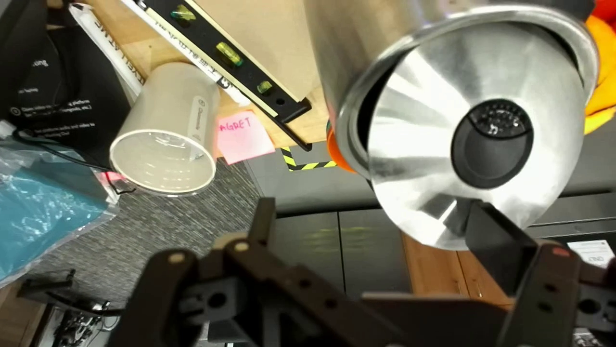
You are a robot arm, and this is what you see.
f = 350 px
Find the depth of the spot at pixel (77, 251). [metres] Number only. 2.530
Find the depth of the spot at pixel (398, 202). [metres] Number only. 0.174
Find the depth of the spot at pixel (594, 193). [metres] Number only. 2.519
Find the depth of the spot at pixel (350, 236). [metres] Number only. 2.594
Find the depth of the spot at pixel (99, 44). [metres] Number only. 0.366
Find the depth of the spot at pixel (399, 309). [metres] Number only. 0.090
